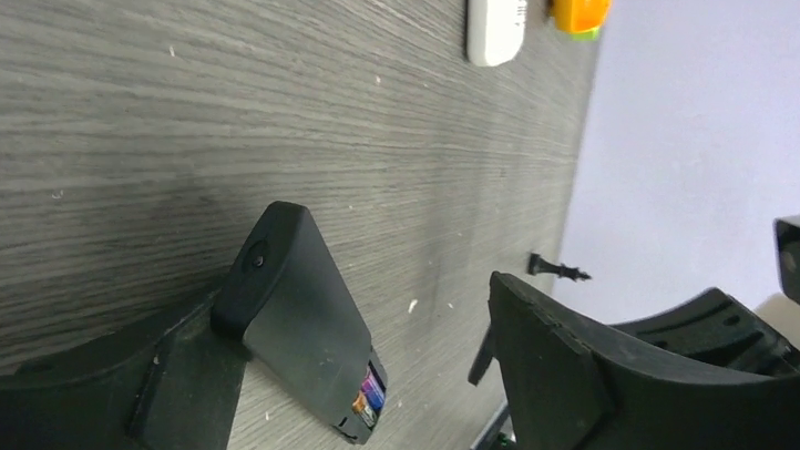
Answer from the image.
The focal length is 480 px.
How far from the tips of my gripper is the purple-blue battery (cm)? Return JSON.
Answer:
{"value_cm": 7.9}
